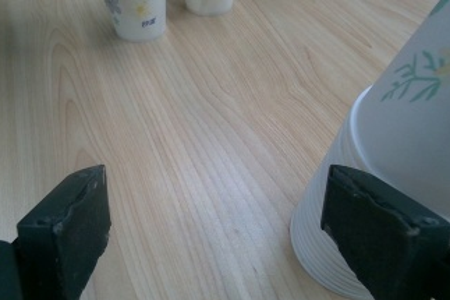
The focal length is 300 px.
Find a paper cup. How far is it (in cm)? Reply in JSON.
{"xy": [137, 14], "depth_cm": 28.2}
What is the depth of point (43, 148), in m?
0.23
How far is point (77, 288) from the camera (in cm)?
7.0
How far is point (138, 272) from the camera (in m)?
0.18
